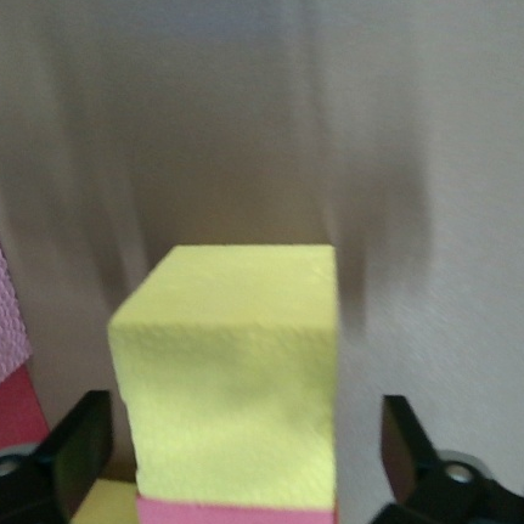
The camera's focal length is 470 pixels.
- the yellow block at (x=223, y=341) span across (centimeters): 5.5
- the yellow block at (x=223, y=341) camera distance (centimeters): 11.4
- the yellow block at (x=223, y=341) span (centimeters): 8.0
